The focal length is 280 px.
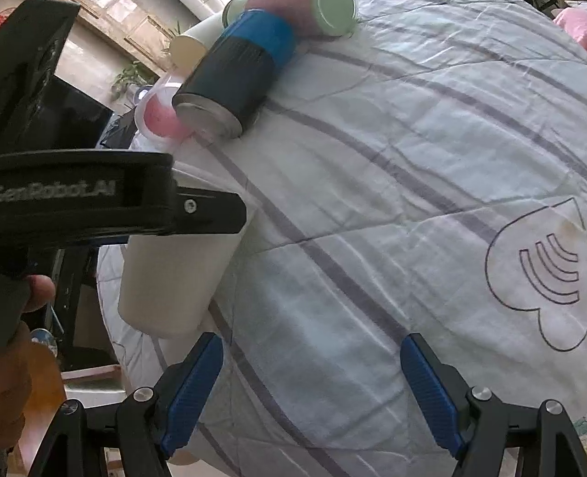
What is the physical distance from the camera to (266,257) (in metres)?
0.158

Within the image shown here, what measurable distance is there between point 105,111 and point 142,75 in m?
0.472

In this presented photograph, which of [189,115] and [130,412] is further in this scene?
[189,115]

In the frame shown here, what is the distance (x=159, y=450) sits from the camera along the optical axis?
2.08 inches

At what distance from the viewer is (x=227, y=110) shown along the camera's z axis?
18.2 cm

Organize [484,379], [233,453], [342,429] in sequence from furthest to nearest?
[233,453], [342,429], [484,379]

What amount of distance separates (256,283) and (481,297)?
11.4 cm

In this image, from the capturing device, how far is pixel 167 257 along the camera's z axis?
127 millimetres

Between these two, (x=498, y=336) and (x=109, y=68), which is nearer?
(x=498, y=336)

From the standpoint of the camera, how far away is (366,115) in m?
0.161

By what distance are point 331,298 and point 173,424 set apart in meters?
0.090

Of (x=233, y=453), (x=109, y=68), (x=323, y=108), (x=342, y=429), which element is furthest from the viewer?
(x=109, y=68)

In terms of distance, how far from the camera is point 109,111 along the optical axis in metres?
1.371

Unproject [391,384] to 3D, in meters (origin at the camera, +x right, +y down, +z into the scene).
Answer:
(0.041, 0.061, 0.103)

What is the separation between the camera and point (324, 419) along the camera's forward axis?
4.36 inches

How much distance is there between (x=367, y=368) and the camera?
111 millimetres

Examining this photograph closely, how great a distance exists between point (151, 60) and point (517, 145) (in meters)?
2.368

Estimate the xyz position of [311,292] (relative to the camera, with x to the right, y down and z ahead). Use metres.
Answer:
(0.009, 0.027, 0.137)

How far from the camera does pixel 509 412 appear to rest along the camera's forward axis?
53 millimetres

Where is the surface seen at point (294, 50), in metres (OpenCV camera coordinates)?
(-0.001, -0.175, 0.222)

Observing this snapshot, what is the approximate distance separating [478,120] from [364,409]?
0.522ft

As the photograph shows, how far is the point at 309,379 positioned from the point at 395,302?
0.177 ft

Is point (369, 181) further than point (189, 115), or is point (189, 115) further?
point (189, 115)
